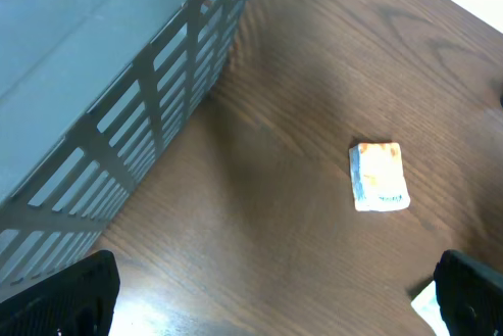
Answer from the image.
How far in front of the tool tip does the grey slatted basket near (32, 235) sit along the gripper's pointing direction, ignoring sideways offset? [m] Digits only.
0.046
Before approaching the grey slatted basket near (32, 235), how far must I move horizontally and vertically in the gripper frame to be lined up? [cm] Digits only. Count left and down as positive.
[+10.9, +2.6]
